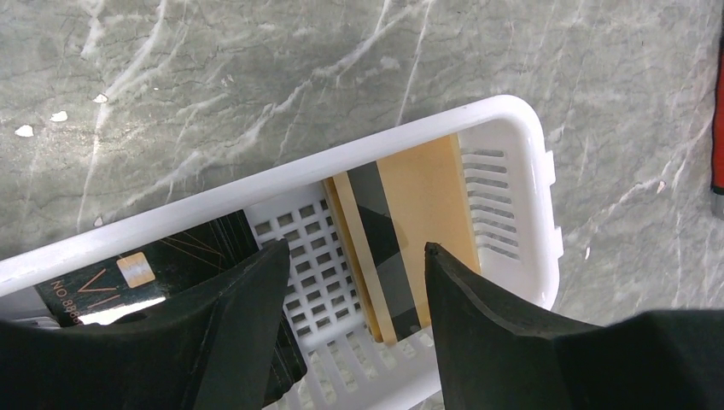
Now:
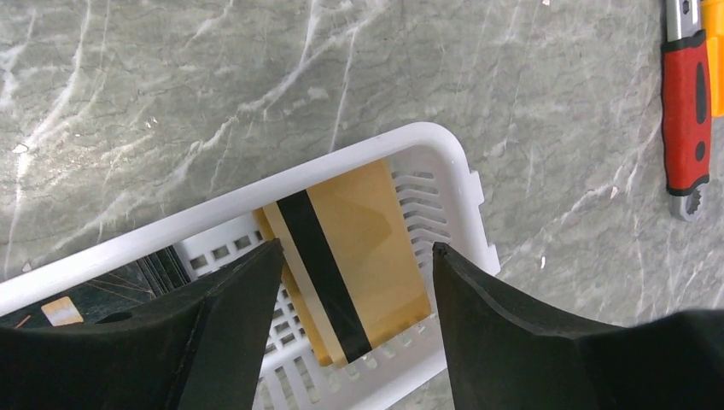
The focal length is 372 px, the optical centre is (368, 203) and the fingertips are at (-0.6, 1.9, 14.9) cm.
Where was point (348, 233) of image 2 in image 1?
[413, 209]
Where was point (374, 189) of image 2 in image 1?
[442, 164]
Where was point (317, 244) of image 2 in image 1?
[380, 217]
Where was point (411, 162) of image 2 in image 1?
[483, 139]
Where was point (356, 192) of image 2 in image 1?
[424, 167]
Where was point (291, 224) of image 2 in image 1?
[358, 195]
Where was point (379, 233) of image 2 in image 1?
[441, 211]
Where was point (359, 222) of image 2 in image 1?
[424, 198]
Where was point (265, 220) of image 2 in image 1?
[335, 190]
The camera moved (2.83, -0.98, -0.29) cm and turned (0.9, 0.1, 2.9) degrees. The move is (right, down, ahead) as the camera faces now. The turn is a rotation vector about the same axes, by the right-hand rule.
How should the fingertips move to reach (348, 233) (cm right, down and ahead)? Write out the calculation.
Same point in image 1: (413, 209)
Lens distortion: small
With the camera's turn undone = (413, 209) rotated by (-0.9, -0.1, -2.9) degrees = (413, 213)
Disparity in x = 413 - 348 = 65 px
Pixels from centre = 413 - 368 = 45 px
Depth = (focal length * move right - pixels from centre * move ahead) / disparity = (372 * 2.83 - 45 * (-0.29)) / 65 = (1052.76 - (-13.05)) / 65 = 1065.81 / 65 = 16.4 cm
Right of the camera = (x - centre x) * depth / focal length = (348 - 368) * 16.4 / 372 = -0.9 cm
Down from the camera = (y - centre y) * depth / focal length = (233 - 203) * 16.4 / 372 = 1.3 cm
Offset = (right, down, depth) - fingertips = (-0.9, 1.3, 16.4) - (-0.6, 1.9, 14.9) = (-0.3, -0.6, 1.5) cm
If I closed now, would that point be between the fingertips? maybe
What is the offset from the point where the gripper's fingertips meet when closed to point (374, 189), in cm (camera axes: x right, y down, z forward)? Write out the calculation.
Same point in image 1: (442, 164)
Lens distortion: small
With the camera's turn undone = (442, 164) rotated by (-0.9, -0.1, -2.9) degrees = (439, 166)
Disparity in x = 439 - 374 = 65 px
Pixels from centre = 439 - 368 = 71 px
Depth = (focal length * move right - pixels from centre * move ahead) / disparity = (372 * 2.83 - 71 * (-0.29)) / 65 = (1052.76 - (-20.59)) / 65 = 1073.35 / 65 = 16.5 cm
Right of the camera = (x - centre x) * depth / focal length = (374 - 368) * 16.5 / 372 = 0.3 cm
Down from the camera = (y - centre y) * depth / focal length = (189 - 203) * 16.5 / 372 = -0.6 cm
Offset = (right, down, depth) - fingertips = (0.3, -0.6, 16.5) - (-0.6, 1.9, 14.9) = (0.9, -2.5, 1.6) cm
If I closed now, would that point be between the fingertips? no
